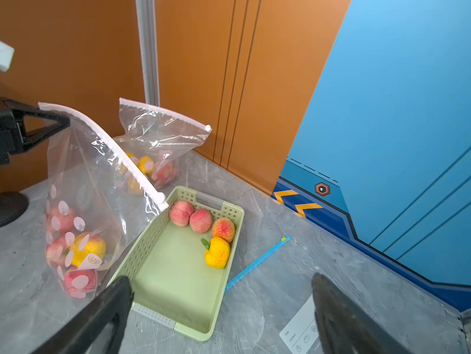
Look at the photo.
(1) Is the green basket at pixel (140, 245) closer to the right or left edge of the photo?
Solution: left
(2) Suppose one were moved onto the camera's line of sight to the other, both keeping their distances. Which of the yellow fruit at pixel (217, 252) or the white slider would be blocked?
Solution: the yellow fruit
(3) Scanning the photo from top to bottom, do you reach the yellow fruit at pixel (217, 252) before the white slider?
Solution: no
